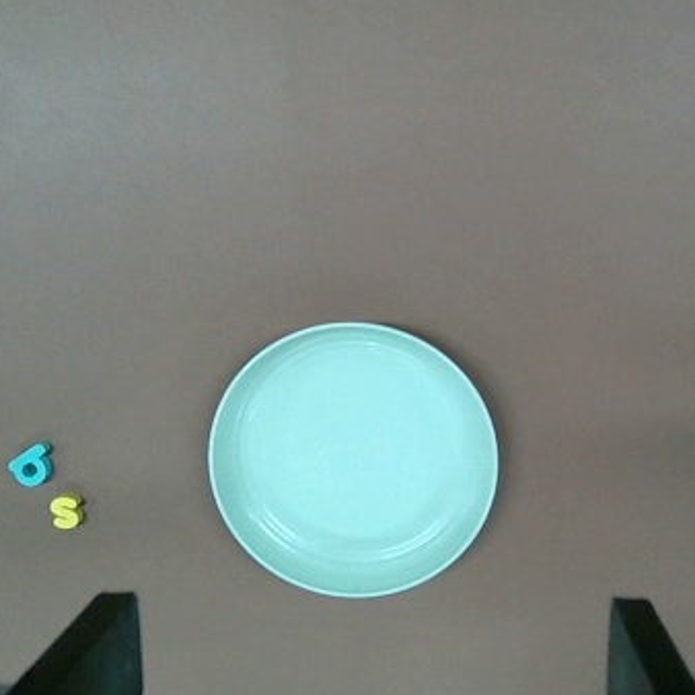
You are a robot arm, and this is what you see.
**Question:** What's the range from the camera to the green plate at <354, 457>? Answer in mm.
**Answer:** about 566 millimetres

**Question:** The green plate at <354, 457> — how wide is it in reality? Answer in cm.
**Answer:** about 20.0 centimetres

